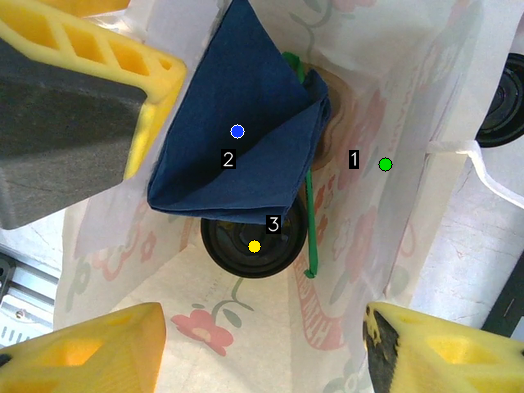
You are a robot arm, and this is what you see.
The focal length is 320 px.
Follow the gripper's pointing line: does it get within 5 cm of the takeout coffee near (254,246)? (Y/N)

N

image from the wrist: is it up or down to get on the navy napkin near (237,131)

up

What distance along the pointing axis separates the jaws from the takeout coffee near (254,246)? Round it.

15 cm

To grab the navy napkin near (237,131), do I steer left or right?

left

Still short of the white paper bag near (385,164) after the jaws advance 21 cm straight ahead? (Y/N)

N

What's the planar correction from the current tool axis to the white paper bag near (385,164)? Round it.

right 7 cm and up 1 cm

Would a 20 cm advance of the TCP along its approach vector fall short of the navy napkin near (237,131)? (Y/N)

N

